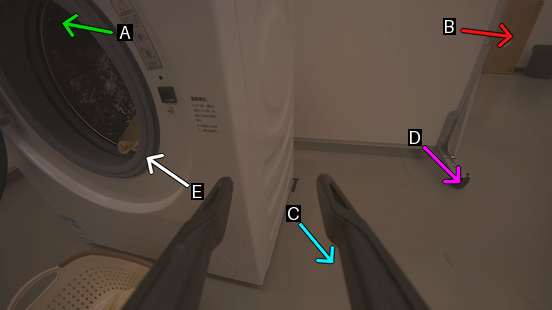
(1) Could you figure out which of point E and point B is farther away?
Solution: point B
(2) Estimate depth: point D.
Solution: about 29.7 inches
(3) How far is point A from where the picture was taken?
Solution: about 16.1 inches
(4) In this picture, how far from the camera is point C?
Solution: about 22.2 inches
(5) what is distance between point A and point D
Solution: about 47.2 inches
